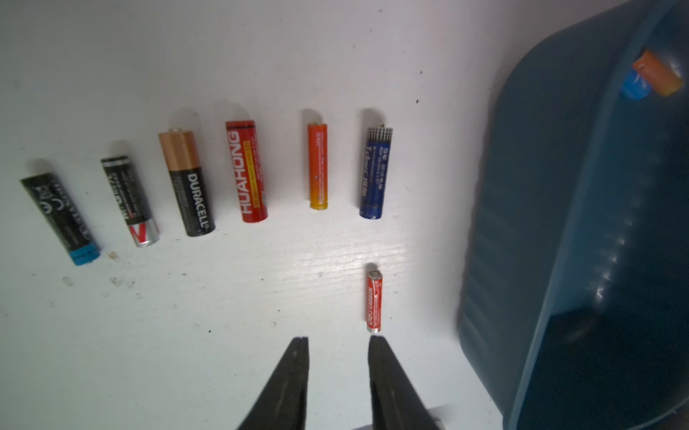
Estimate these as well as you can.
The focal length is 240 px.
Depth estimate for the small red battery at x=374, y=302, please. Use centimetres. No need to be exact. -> 16 centimetres
